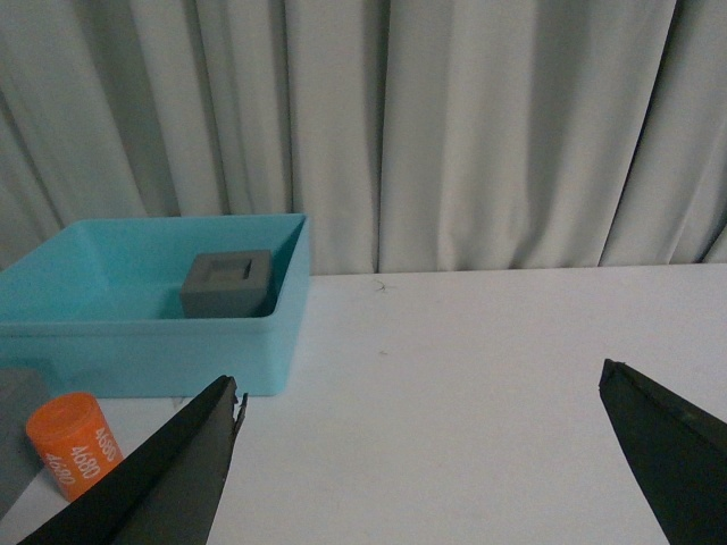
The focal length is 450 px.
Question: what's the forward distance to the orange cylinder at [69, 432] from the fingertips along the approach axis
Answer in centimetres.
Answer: 15.2 centimetres

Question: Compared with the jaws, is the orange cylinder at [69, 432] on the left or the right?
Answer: Left

